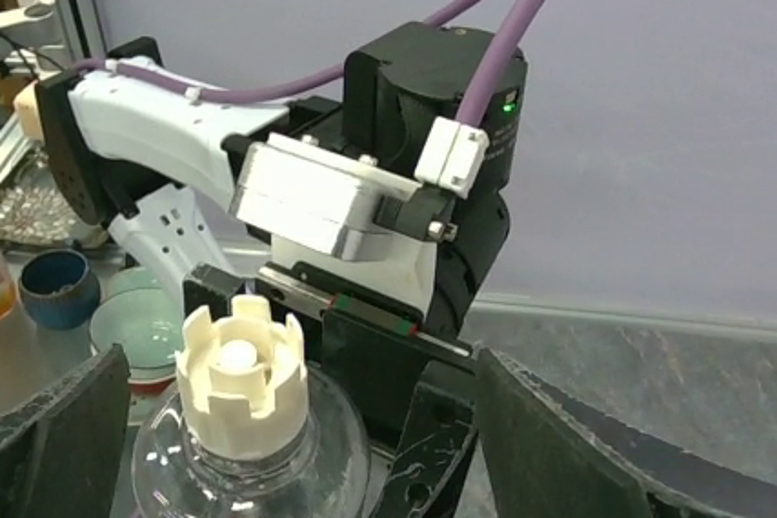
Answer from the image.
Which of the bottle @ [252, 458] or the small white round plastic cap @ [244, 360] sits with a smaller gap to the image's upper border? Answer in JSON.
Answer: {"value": "the small white round plastic cap"}
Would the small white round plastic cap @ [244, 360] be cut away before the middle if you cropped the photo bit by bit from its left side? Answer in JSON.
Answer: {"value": "yes"}
